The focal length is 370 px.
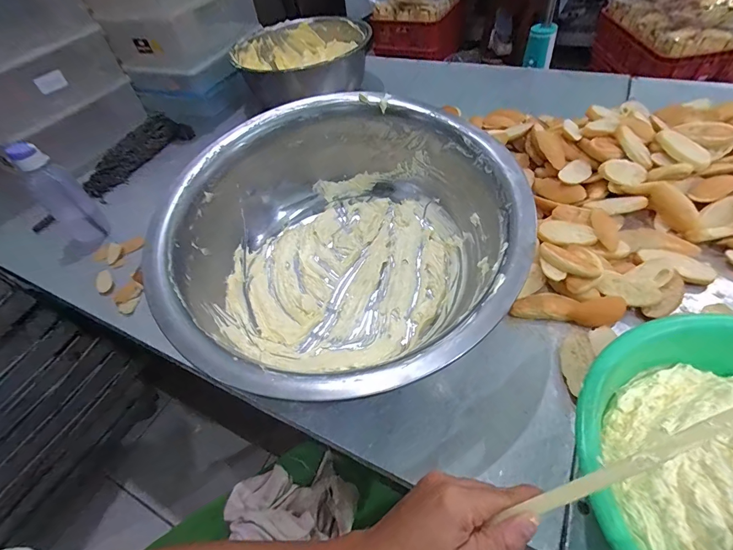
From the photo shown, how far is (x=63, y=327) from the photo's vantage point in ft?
2.762

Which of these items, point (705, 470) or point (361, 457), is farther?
point (361, 457)

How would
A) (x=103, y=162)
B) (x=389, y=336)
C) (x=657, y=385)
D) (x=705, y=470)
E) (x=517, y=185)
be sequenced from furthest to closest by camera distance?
(x=103, y=162) → (x=389, y=336) → (x=517, y=185) → (x=657, y=385) → (x=705, y=470)

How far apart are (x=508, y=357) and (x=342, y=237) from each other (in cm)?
32.7

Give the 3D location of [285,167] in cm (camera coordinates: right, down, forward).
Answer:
(-13.9, -18.3, 63.2)

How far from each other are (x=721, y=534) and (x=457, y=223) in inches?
17.11

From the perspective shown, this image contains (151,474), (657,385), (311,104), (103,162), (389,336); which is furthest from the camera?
(151,474)

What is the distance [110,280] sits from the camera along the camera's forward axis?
2.219ft

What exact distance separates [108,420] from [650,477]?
3.910ft

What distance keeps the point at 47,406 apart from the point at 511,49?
2.528m

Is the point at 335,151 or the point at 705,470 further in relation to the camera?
the point at 335,151

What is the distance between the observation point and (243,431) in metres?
1.100

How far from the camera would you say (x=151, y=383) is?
41.35 inches

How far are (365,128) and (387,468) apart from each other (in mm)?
500

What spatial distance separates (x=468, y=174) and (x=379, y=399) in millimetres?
338

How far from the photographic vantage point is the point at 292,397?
352mm

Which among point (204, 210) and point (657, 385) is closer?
point (657, 385)

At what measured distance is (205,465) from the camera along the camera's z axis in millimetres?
1075

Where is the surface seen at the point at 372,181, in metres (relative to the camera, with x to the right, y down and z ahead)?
(0.011, -0.170, 0.672)

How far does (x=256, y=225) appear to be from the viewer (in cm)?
62.2

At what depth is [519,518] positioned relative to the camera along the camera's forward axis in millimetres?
238

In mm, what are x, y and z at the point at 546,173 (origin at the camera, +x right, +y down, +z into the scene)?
(318, -180, 654)

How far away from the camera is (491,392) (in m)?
0.466
